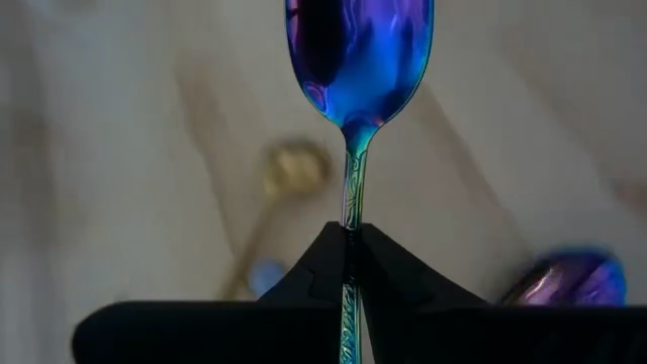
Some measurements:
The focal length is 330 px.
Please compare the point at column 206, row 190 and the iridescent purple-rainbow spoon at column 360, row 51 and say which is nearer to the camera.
Should be the iridescent purple-rainbow spoon at column 360, row 51.
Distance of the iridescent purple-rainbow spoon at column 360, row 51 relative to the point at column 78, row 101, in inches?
About 10.0 in.
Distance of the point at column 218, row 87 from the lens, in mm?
It's about 220 mm away.
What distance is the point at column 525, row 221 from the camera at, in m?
Around 0.157 m.
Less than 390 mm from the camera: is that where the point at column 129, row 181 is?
Yes.
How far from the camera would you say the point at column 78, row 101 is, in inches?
Around 9.7 in.
